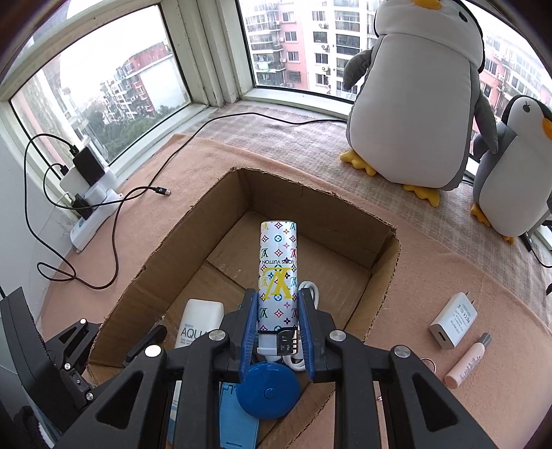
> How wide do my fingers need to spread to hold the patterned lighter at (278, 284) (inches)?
0.8 in
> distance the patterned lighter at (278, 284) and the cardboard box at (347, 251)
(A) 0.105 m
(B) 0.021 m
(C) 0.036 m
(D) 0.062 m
(A) 0.105 m
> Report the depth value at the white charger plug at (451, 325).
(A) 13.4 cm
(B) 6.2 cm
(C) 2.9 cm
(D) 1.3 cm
(A) 13.4 cm
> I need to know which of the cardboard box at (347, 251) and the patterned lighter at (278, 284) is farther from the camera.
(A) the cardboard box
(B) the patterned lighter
(A) the cardboard box
